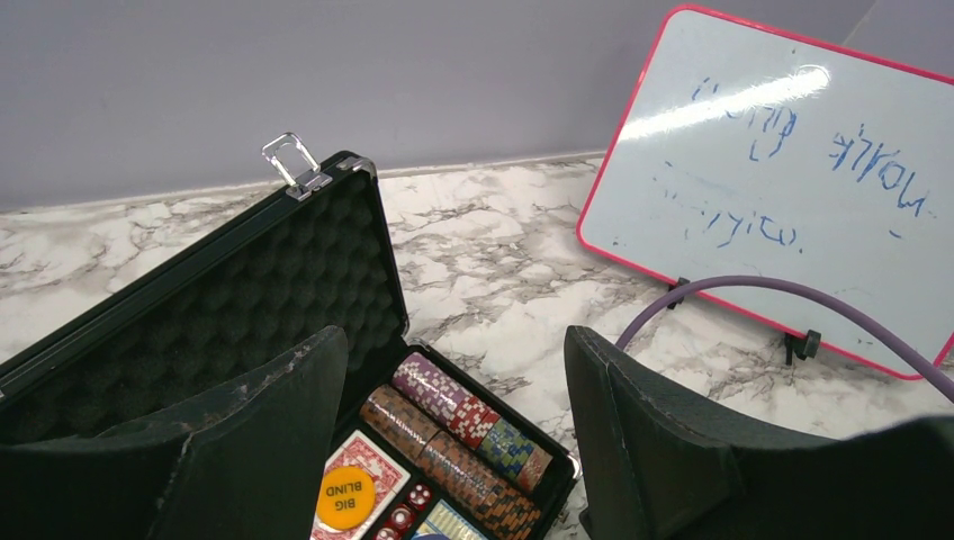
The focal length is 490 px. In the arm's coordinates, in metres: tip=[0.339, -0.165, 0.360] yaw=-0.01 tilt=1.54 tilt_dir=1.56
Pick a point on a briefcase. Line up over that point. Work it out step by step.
Briefcase: pixel (289, 272)
Where the gripper would land: below the image
Offset right in the image ~ -0.105 m
Offset up in the image ~ 0.136 m
Image right, in the arm's axes = (cos(yaw), sin(yaw)) = (cos(-0.01), sin(-0.01)) = (1.000, -0.010)
Image up, in the arm's axes = (-sin(yaw), cos(yaw)) = (0.010, 1.000)
Move = offset right * image right + offset up * image up = -0.105 * (1.000, -0.010) + 0.136 * (0.010, 1.000) = (-0.104, 0.137) m
Goal = tip + move = (0.339, -0.165) + (-0.104, 0.137) = (0.235, -0.028) m
Length of the move = sqrt((-0.104)**2 + 0.137**2) = 0.172 m
Already lined up (within 0.02 m)? 0.172 >= 0.02, so no
